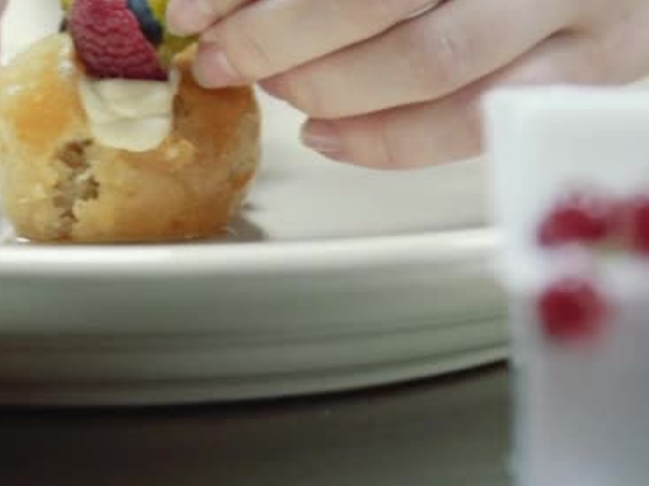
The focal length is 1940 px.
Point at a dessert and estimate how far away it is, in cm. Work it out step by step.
Location: (118, 125)
Edge pixels: (48, 37), (203, 235)
Span in pixels = √((203 - 48)² + (235 - 37)²) = 251 px
Real span ≈ 4.8 cm
Depth = focal length · real span / span in pixels = 1940 · 4.8 / 251 = 37.1 cm
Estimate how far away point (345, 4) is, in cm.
33.3
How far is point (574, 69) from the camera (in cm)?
35.7
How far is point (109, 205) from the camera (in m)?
0.370
